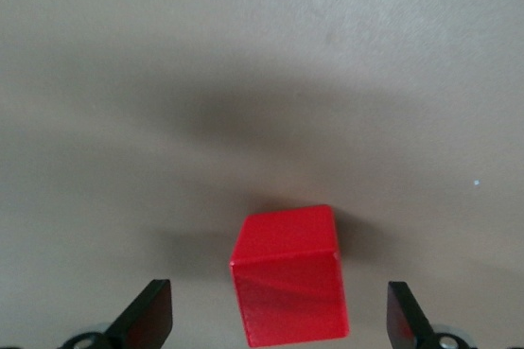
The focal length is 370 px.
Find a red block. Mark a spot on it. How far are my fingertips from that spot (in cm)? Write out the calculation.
Where the fingertips would meet: pixel (280, 289), depth ≈ 16.4 cm
Red block: pixel (285, 264), depth ≈ 15.7 cm
Forward = object depth - fingertip depth = 15.7 - 16.4 = -0.7 cm
Right of the fingertips ≈ 0.2 cm
Down from the fingertips ≈ -1.3 cm
Total distance = √(forward² + right² + down²) = √((-0.7)² + 0.2² + (-1.3)²) = 1.5 cm
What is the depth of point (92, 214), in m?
0.206
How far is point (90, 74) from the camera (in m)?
0.184
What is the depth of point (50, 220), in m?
0.207
